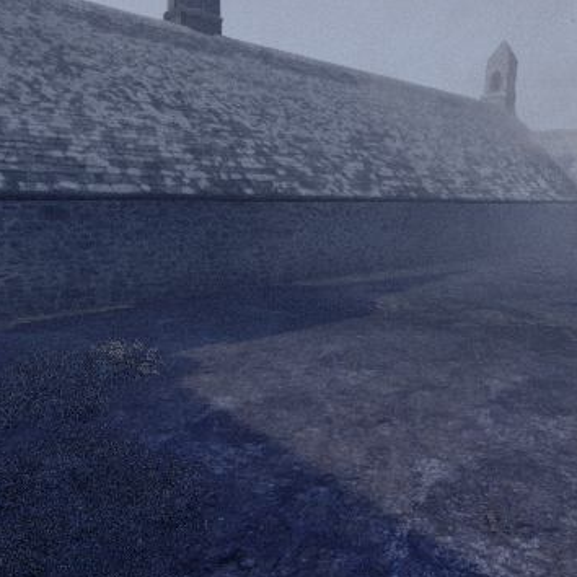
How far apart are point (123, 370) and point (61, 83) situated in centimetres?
986

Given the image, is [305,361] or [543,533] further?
[305,361]

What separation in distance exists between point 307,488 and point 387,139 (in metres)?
19.5

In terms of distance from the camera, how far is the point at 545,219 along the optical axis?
28.2 meters

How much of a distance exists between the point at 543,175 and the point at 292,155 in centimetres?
1930

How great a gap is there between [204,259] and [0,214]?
5.20 metres

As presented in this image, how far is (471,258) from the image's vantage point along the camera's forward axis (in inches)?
951

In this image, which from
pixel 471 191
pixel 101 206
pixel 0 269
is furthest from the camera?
pixel 471 191

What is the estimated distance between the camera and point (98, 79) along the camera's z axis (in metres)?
15.9

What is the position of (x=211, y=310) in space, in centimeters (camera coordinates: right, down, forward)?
(-193, 54, 1367)

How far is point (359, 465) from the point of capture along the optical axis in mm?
6358

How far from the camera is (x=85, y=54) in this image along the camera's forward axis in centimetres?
1643

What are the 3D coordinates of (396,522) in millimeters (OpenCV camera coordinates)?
(1120, 2364, 5298)

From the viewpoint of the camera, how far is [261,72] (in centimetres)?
2161

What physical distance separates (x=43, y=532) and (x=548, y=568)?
4.57m

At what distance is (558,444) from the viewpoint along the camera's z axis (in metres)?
6.86

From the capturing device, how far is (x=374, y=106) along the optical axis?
24.6 meters

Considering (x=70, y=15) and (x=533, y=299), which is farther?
(x=70, y=15)

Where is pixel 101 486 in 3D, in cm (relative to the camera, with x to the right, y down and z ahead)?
(-175, 188, 521)

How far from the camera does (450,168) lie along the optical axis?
24.0m

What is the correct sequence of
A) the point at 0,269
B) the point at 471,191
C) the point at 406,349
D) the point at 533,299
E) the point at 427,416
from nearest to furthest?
the point at 427,416
the point at 406,349
the point at 0,269
the point at 533,299
the point at 471,191

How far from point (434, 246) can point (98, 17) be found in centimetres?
1539

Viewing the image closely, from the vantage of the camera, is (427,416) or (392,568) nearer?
(392,568)
